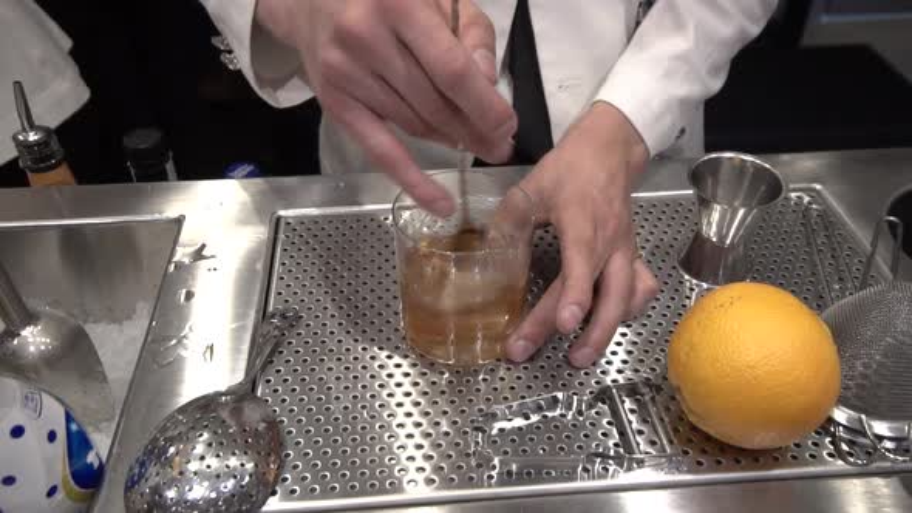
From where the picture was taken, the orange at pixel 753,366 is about 54.4 cm away.
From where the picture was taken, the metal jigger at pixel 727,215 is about 65.7 cm away.
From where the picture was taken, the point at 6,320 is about 66.3 cm away.
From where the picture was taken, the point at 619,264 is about 64.9 cm away.
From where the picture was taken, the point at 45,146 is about 73.5 cm away.
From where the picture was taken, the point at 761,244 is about 69.1 cm away.
